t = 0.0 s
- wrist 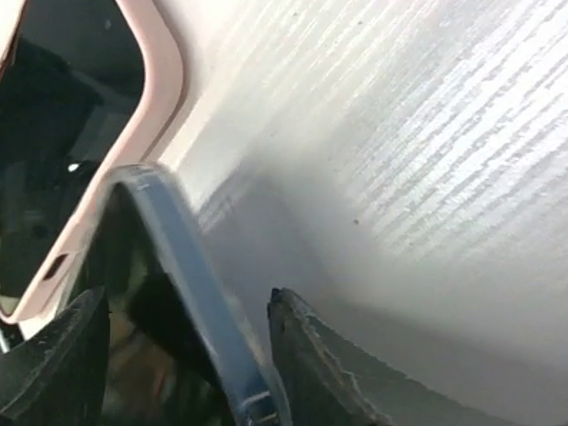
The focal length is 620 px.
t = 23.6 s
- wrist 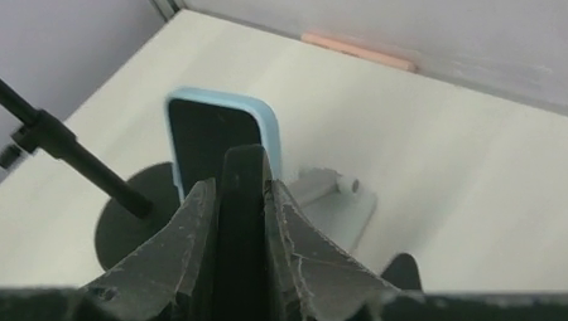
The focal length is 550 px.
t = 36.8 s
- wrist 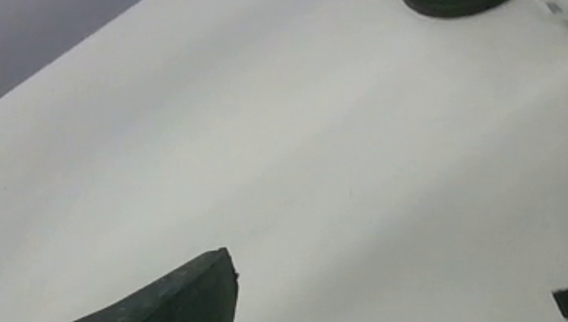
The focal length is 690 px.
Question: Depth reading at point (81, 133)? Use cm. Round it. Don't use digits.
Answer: Fifty-nine centimetres

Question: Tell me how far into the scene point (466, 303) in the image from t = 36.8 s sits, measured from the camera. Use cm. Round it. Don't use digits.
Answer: Thirty-five centimetres

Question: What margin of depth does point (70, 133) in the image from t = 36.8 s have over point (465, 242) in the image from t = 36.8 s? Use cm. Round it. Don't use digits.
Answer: Twenty-three centimetres

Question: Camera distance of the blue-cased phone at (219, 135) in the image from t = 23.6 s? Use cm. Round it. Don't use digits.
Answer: Twenty-eight centimetres

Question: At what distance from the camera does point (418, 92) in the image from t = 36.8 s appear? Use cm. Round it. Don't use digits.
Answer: Forty-six centimetres

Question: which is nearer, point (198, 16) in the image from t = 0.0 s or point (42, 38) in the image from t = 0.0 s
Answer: Point (198, 16) in the image from t = 0.0 s

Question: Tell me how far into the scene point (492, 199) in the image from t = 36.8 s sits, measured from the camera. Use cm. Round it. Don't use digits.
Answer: Thirty-eight centimetres

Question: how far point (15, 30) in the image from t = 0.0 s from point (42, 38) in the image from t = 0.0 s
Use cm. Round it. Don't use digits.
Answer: Two centimetres

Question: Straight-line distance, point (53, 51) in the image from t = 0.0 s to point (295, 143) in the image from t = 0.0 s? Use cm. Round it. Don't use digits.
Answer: Nine centimetres

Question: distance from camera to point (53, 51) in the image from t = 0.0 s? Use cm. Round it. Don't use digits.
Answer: Nineteen centimetres

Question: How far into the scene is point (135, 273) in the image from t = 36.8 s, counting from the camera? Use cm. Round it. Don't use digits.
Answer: Forty-eight centimetres

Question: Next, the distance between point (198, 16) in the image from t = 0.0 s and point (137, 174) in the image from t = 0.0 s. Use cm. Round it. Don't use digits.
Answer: Five centimetres

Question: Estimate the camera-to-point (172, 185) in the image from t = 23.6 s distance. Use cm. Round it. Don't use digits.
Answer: Forty-five centimetres

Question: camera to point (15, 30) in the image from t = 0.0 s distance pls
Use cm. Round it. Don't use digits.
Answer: Twenty centimetres

